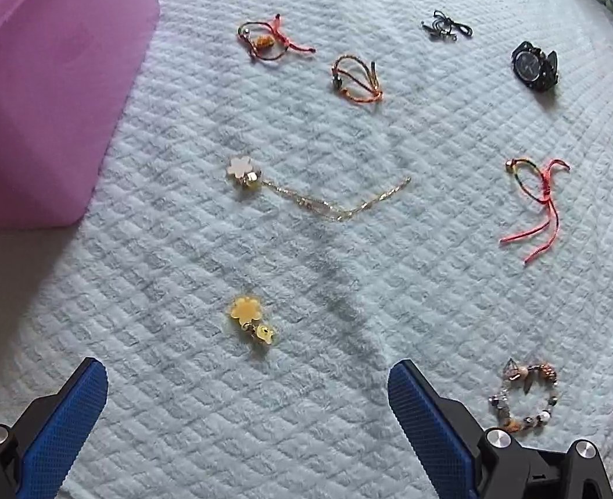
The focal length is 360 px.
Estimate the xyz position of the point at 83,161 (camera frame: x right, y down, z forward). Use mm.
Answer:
(-162, -68, 221)

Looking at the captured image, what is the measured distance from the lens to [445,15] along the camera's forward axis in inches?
15.19

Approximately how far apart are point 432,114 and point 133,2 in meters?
0.299

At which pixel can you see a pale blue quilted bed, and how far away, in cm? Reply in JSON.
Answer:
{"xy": [189, 455], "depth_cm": 19.1}

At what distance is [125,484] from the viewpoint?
17.7 cm

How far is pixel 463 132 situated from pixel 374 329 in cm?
20.9

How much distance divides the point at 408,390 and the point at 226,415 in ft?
0.470

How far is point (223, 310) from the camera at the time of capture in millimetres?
227

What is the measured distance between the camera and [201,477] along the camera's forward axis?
18.6cm

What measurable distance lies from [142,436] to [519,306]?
29.8cm

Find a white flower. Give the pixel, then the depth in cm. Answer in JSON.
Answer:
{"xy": [240, 168], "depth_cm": 26.5}

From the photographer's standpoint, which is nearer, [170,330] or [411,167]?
[170,330]

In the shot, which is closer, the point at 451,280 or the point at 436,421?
the point at 436,421

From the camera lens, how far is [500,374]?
23.2 cm

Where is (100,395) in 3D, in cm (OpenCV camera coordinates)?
(-6.8, 4.9, 9.8)

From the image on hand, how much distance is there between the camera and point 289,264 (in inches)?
9.56

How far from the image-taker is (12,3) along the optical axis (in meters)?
0.087

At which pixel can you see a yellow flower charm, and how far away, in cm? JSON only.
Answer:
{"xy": [250, 314], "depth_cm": 22.5}

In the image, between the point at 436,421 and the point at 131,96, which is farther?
the point at 131,96

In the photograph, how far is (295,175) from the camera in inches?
10.53
